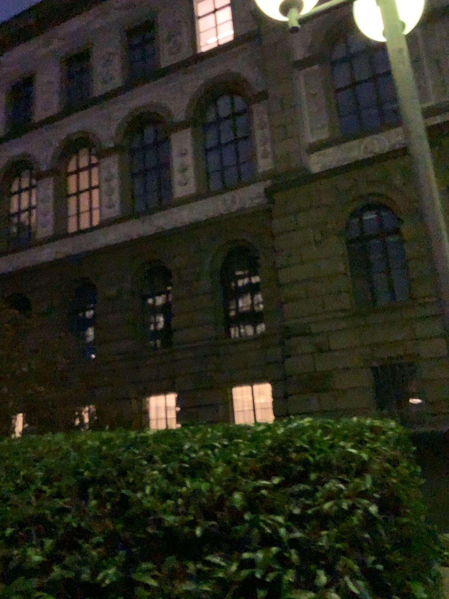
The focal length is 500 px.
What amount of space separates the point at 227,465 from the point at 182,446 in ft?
1.12

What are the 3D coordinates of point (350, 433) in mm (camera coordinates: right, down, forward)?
(581, 637, 2291)

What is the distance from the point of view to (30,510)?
76.1 inches

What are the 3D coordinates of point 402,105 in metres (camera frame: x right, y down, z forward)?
(1.01, -1.06, 2.84)

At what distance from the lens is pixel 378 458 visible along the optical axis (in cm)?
198

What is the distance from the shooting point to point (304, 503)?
170cm

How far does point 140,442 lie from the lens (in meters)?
2.45

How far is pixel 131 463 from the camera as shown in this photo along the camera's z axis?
217cm

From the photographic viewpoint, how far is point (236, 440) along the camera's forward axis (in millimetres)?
2273

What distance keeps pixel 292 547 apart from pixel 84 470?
3.42 feet

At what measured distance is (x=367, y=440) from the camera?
218cm

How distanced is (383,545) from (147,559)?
2.51 feet

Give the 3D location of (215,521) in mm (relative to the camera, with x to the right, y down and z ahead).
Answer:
(-29, 790, 1736)

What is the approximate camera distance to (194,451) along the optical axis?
2.21 metres

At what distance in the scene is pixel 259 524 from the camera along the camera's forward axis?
156cm
